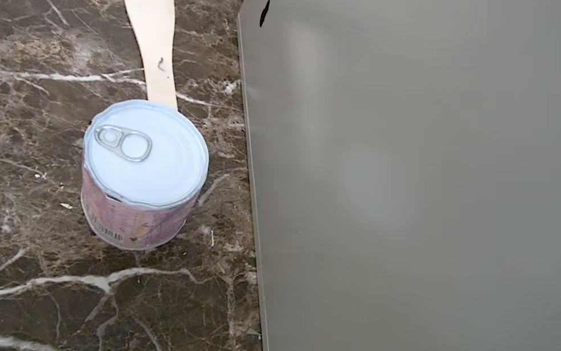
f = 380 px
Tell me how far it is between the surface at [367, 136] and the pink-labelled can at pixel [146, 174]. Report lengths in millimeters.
131 mm.
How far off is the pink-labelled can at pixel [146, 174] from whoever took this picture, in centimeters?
23.0 cm.
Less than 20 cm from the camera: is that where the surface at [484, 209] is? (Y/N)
Y.
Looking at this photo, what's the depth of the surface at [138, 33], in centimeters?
36.2 cm.
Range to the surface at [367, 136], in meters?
0.197 m.
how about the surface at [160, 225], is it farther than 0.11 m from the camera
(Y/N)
Y.
